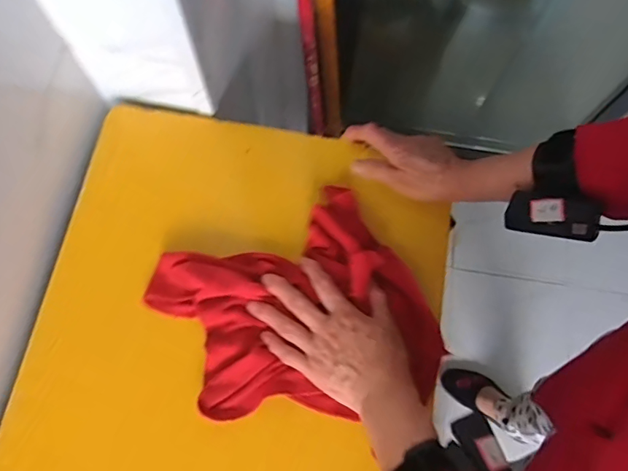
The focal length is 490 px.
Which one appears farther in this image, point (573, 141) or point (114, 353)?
point (114, 353)

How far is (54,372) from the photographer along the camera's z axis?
1.568 ft

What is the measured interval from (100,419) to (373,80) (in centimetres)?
125.6

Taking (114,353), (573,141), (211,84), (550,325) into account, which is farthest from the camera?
(550,325)

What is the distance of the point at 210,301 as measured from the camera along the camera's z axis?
48.9 cm

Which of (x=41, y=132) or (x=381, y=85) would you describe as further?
(x=381, y=85)

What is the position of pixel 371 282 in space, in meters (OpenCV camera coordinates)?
(0.057, 0.047, 0.492)

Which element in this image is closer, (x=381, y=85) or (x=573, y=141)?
(x=573, y=141)

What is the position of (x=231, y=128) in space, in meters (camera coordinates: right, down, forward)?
(-0.093, -0.120, 0.555)

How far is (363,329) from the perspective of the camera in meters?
0.451

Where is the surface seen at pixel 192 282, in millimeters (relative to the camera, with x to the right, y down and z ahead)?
(-122, 47, 494)

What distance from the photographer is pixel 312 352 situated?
0.460 m

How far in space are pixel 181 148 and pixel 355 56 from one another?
99.5 cm

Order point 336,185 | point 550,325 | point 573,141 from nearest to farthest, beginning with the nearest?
1. point 573,141
2. point 336,185
3. point 550,325

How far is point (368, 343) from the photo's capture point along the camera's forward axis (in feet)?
1.462

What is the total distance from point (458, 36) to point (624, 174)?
1275mm

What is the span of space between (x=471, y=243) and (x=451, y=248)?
5.4cm

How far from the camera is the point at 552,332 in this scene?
124.9cm

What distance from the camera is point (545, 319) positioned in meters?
1.260

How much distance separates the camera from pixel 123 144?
21.47 inches

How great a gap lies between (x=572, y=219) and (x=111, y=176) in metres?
0.451

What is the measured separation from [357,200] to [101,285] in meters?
0.281

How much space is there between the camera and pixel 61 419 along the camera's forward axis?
464 millimetres
